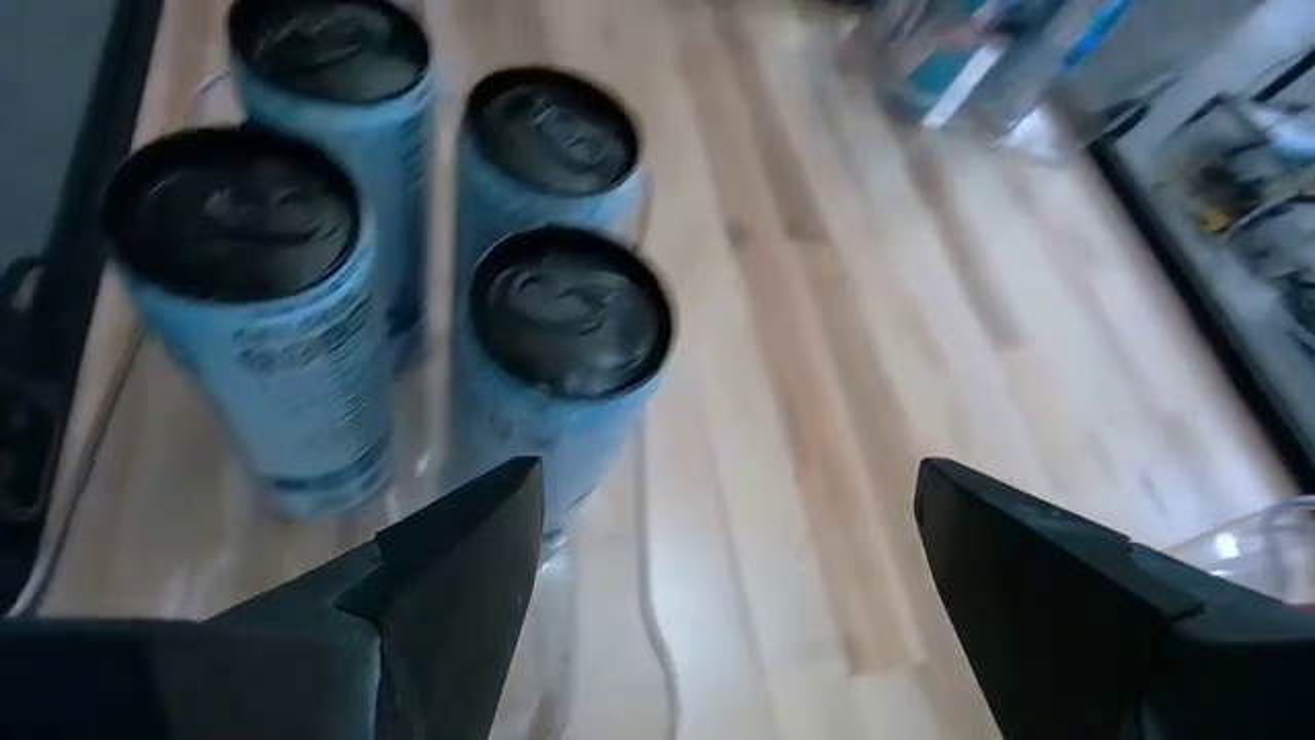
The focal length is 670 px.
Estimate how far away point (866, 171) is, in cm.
50.7
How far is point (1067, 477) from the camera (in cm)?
41.4
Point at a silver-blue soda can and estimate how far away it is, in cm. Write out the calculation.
Location: (239, 225)
Edges: (177, 361), (372, 264)
Size in pixels = √((372 − 177)² + (361 − 264)²) = 218 px
Actual size ≈ 5.3 cm
Distance from the camera = focal length × actual size / size in pixels = 670 × 5.3 / 218 = 16.3 cm
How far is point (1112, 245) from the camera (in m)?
0.559
